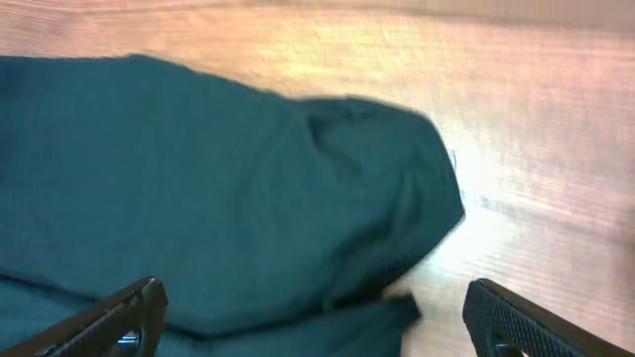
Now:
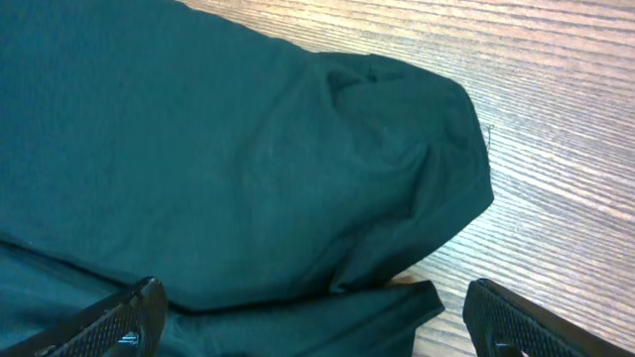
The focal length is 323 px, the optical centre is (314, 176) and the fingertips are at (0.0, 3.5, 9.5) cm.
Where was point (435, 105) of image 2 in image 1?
[405, 137]
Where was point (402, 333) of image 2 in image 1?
[388, 342]
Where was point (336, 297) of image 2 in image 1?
[330, 313]
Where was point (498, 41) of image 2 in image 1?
[457, 74]
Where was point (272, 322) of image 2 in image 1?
[275, 339]
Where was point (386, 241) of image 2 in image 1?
[371, 259]
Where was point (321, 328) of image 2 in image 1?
[319, 341]
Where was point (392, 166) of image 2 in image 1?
[371, 192]
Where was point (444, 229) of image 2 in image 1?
[422, 244]
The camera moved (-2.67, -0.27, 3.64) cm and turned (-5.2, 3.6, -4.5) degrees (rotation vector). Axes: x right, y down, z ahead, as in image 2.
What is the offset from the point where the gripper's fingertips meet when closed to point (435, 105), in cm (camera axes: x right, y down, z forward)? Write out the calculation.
Same point in image 1: (405, 137)
Lens distortion: small
With the camera's turn undone = (405, 137) rotated by (5.2, -3.6, 4.5) degrees = (388, 114)
Parallax in x = 388 - 435 = -47 px
Pixels from centre = 388 - 314 = 74 px
Depth = (focal length × move right - pixels from centre × move ahead) / parallax = (323 × (-2.67) - 74 × 3.64) / (-47) = (-862.41 - 269.36) / (-47) = -1131.77 / (-47) = 24.1 cm
Right of the camera = (x - centre x) × depth / focal length = (435 - 314) × 24.1 / 323 = 9.0 cm
Down from the camera = (y - centre y) × depth / focal length = (105 - 176) × 24.1 / 323 = -5.3 cm
Offset = (right, down, depth) - fingertips = (9.0, -5.3, 24.1) - (0.0, 3.5, 9.5) = (9.0, -8.8, 14.6) cm
Is that point where the fingertips would close? no
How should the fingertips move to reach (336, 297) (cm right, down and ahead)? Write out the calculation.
Same point in image 1: (330, 313)
Lens distortion: small
With the camera's turn undone = (330, 313) rotated by (5.2, -3.6, 4.5) degrees = (300, 280)
Parallax in x = 300 - 336 = -36 px
Pixels from centre = 300 - 314 = -14 px
Depth = (focal length × move right - pixels from centre × move ahead) / parallax = (323 × (-2.67) - (-14) × 3.64) / (-36) = (-862.41 - (-50.96)) / (-36) = -811.45 / (-36) = 22.5 cm
Right of the camera = (x - centre x) × depth / focal length = (336 - 314) × 22.5 / 323 = 1.5 cm
Down from the camera = (y - centre y) × depth / focal length = (297 - 176) × 22.5 / 323 = 8.4 cm
Offset = (right, down, depth) - fingertips = (1.5, 8.4, 22.5) - (0.0, 3.5, 9.5) = (1.5, 4.9, 13.0) cm
Is that point where the fingertips would close? no
